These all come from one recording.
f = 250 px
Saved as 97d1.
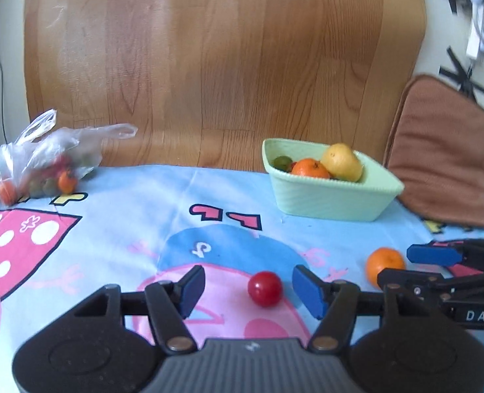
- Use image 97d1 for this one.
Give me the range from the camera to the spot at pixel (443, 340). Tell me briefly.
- Estimated at 4.2 centimetres.
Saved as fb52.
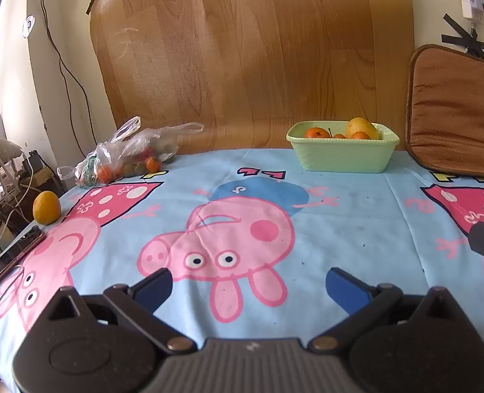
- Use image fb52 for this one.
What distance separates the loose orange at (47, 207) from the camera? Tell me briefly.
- Around 34.6 centimetres.
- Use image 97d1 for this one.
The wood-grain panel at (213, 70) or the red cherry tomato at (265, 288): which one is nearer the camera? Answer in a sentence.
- That's the red cherry tomato.
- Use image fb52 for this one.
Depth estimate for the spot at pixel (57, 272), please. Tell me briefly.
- Maybe 23.0 centimetres.
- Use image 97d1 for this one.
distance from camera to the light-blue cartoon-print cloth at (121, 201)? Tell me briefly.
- Maybe 27.1 centimetres.
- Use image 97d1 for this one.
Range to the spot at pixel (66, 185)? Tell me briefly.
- About 27.5 centimetres.
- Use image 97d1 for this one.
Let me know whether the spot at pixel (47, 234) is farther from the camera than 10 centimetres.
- Yes
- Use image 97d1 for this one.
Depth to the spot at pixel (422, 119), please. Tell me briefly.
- Estimated at 34.4 centimetres.
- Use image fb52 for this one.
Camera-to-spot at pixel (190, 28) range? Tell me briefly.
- 43.6 centimetres.
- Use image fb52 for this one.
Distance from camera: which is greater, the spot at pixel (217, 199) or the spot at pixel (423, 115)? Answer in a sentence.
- The more distant is the spot at pixel (423, 115).
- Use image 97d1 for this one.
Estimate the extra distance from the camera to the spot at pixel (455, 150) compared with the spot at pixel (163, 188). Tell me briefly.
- About 5.7 centimetres.
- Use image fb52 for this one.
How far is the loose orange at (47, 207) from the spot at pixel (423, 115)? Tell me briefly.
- Around 74.3 centimetres, point to point.
